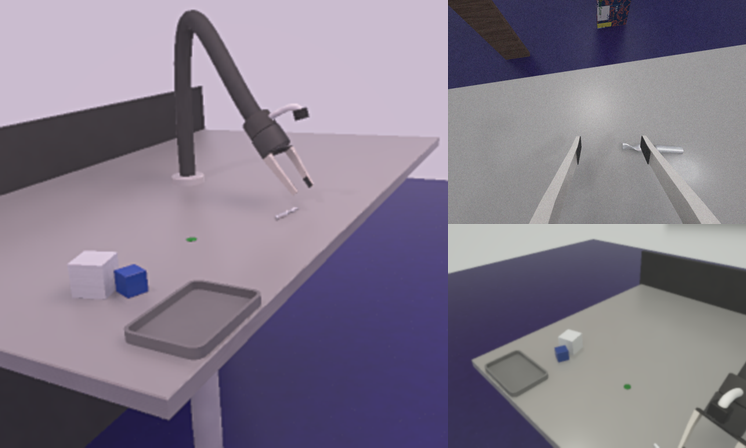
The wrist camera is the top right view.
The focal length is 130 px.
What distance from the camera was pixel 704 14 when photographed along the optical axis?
142.8 centimetres

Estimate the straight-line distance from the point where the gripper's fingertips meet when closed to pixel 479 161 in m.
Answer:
0.186

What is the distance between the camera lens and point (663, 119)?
0.651 ft

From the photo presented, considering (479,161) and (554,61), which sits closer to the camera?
(479,161)

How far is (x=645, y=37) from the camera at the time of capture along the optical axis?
1.364 metres

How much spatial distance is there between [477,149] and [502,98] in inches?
3.16

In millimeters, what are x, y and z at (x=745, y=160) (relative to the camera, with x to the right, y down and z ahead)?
(201, 65, 182)

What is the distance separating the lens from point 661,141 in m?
0.190

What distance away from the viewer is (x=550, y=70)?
1.283m

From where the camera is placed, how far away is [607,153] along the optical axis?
0.614ft

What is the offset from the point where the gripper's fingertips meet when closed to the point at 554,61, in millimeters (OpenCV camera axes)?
(-424, -522, 1159)

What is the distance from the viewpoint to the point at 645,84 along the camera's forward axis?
21.3 centimetres

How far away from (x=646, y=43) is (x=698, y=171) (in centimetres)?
143.1

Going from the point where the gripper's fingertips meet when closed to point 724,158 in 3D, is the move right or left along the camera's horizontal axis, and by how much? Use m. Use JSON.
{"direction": "right", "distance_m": 0.158}

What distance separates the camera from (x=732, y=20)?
1.404 metres

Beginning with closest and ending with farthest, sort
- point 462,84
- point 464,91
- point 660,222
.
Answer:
point 660,222, point 464,91, point 462,84

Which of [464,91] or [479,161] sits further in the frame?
[464,91]

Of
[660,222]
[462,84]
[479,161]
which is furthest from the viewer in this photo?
[462,84]

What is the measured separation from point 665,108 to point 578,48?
1.328 meters

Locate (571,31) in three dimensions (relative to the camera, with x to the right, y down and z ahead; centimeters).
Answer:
(-26.8, -82.7, 139.7)

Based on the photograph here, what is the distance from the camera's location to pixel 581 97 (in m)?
0.210

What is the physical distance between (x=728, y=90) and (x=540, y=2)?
1.959 m

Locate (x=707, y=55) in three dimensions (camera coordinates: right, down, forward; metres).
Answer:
(0.186, -0.095, 0.226)

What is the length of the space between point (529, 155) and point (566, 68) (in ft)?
3.965

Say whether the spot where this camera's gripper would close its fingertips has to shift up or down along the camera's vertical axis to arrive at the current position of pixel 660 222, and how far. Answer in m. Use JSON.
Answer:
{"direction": "down", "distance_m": 0.102}

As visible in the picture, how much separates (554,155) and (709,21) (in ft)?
6.546

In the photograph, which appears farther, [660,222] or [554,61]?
[554,61]
